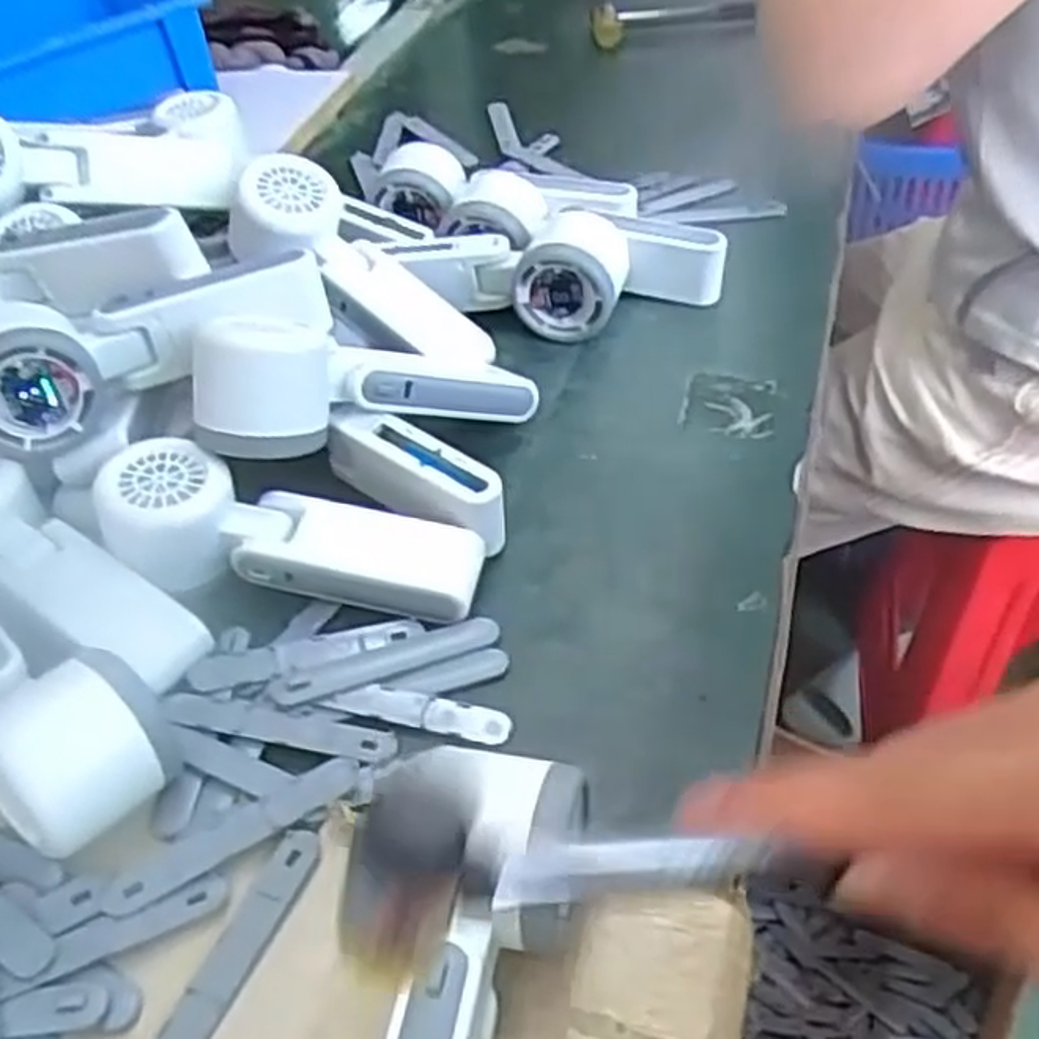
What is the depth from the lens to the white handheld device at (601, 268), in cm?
61.6
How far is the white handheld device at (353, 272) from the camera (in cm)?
59.0
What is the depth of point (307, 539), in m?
0.443
